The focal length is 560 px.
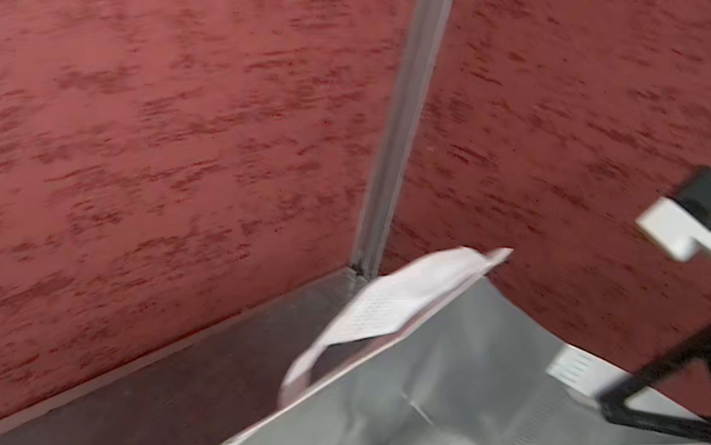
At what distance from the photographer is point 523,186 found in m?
0.772

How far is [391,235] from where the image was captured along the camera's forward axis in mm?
931

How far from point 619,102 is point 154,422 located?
0.596 m

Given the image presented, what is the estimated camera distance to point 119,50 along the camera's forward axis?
1.562ft

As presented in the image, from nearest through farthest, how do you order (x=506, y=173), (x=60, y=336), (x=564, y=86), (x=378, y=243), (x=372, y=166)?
(x=60, y=336)
(x=564, y=86)
(x=506, y=173)
(x=372, y=166)
(x=378, y=243)

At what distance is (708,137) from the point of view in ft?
2.099

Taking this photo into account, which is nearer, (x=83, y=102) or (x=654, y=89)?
(x=83, y=102)

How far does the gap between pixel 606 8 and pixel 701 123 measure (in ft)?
0.478

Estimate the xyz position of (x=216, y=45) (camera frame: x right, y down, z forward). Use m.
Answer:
(-0.143, -0.165, 0.558)

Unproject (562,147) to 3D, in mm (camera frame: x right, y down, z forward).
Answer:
(234, -80, 729)

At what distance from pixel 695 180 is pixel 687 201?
0.47 inches

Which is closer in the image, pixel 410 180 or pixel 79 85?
pixel 79 85

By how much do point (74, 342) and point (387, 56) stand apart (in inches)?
20.53

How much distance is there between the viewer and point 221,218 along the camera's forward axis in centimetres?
67.3

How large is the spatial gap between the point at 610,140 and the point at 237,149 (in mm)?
415

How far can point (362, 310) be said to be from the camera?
1.266 ft

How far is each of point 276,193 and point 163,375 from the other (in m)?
0.259

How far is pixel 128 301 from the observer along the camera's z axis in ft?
2.014

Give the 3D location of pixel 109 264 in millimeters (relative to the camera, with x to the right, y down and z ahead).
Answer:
(-266, 43, 569)

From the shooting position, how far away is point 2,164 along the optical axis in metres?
0.435

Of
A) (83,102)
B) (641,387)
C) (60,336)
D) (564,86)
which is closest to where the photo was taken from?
(641,387)

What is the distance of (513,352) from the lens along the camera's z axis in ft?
1.433

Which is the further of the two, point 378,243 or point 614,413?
point 378,243
